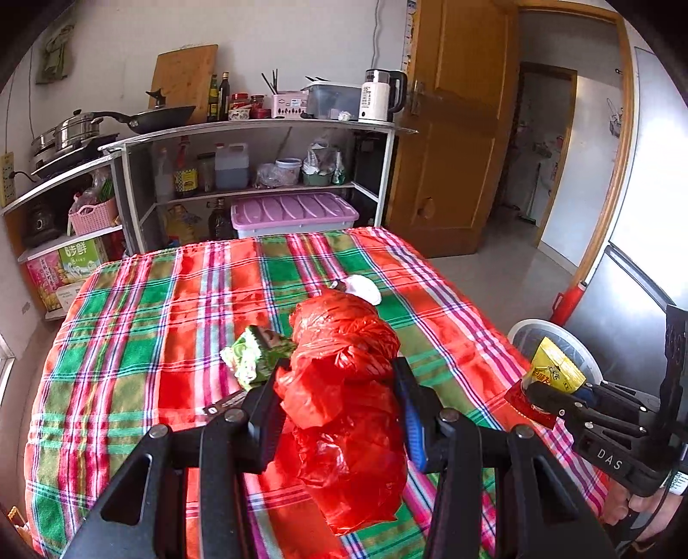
camera depth of the point at (266, 111) ... 92.5 cm
depth to the point at (253, 115) ... 91.8 cm
the point at (242, 124) observed depth ... 69.4 cm
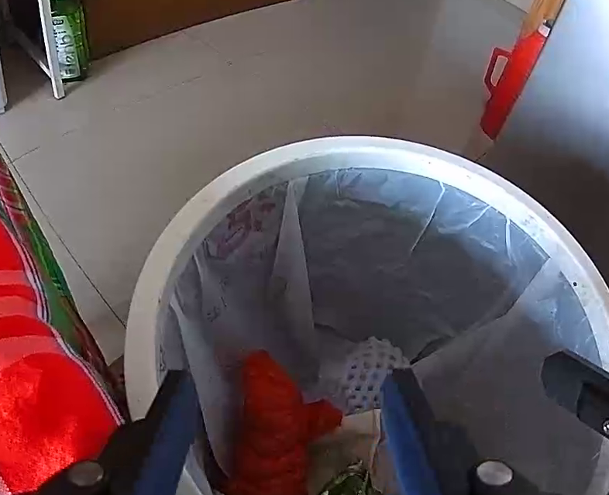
camera depth of the point at (460, 335) ... 31.3 cm
depth to the point at (142, 4) ... 104.3 cm
the point at (73, 383) observed depth ... 11.9 cm
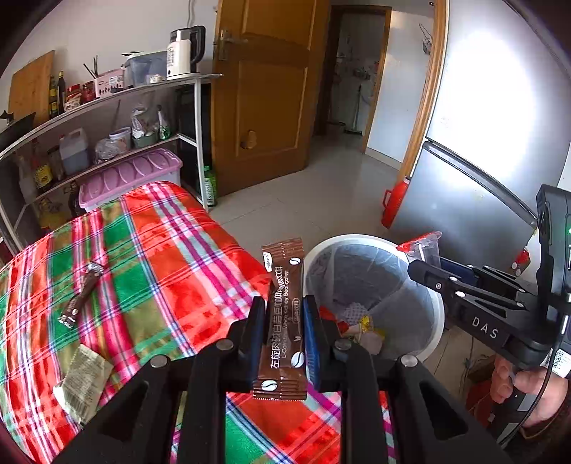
camera depth of the point at (242, 432) ... 11.9 cm
depth to the point at (387, 206) ... 115.8 cm
the point at (441, 248) observed depth ... 61.6 cm
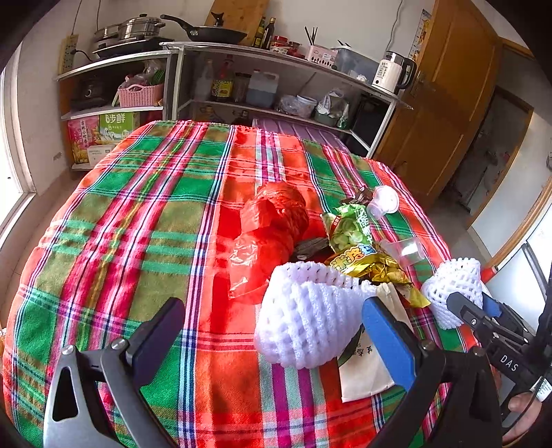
camera depth of the point at (371, 115) ... 103.5 cm
depth to the point at (243, 266) ... 13.1 cm
the point at (455, 221) observed depth ... 179.4 cm
